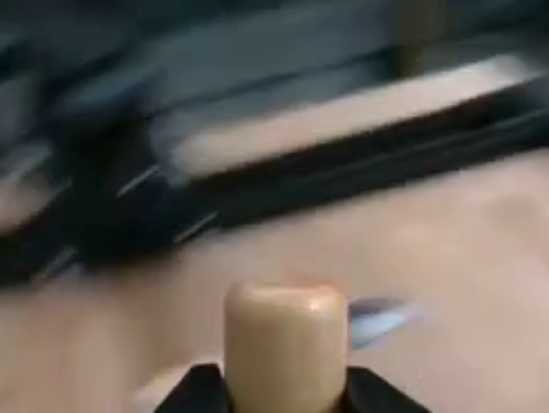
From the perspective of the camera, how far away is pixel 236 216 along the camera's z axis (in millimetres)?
581

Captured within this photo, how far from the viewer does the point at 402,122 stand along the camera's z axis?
0.666 metres

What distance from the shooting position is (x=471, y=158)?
61.4cm

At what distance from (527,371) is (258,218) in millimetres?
246

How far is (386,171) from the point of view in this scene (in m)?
0.607

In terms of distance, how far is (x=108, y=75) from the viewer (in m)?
0.504

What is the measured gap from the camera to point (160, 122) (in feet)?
1.829

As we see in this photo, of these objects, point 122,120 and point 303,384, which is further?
point 122,120

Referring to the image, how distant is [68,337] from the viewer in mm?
491

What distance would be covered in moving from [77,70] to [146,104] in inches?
2.17

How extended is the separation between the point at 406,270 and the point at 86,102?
9.81 inches

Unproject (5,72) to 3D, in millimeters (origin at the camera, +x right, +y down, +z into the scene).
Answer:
(-330, -162, 881)

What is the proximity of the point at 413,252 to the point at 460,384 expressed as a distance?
0.131 metres

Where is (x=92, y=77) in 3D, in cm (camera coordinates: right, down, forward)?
(-12.5, -8.8, 49.9)

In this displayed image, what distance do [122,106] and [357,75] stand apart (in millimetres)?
2652

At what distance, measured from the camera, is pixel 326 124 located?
27.45 inches

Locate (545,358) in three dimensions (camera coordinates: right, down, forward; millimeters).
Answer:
(155, 88, 422)

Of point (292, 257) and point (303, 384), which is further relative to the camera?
point (292, 257)

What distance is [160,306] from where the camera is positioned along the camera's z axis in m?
0.508

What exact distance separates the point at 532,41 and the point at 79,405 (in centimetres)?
298.9

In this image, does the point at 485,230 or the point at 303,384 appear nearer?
the point at 303,384
